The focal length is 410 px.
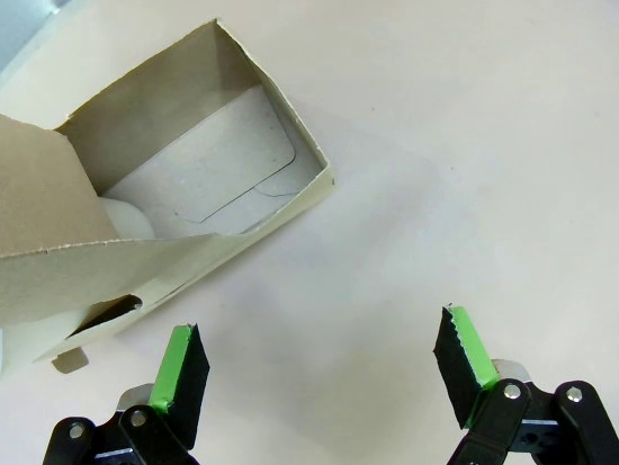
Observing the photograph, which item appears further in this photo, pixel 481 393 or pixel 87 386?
pixel 87 386

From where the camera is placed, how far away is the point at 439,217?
0.765 ft

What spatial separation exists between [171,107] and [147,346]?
0.154 meters

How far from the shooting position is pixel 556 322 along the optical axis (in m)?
0.221

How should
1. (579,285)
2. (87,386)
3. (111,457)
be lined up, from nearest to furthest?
(111,457) < (579,285) < (87,386)

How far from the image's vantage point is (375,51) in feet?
0.794

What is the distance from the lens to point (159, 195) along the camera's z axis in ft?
0.832

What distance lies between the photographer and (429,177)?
23.5cm

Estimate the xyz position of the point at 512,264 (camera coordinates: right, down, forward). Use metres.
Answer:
(0.123, 0.019, 0.227)

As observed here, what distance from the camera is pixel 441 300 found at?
0.230m

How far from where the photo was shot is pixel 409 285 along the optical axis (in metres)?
0.233

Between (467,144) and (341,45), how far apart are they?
0.102 m

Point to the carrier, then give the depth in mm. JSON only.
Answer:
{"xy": [128, 208], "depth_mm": 248}

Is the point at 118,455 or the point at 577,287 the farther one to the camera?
the point at 577,287

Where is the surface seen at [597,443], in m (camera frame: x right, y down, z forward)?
(0.065, 0.047, 0.066)

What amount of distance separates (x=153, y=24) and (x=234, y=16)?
2.54 inches

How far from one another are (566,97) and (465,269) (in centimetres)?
13.8

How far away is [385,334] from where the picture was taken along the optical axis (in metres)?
0.233
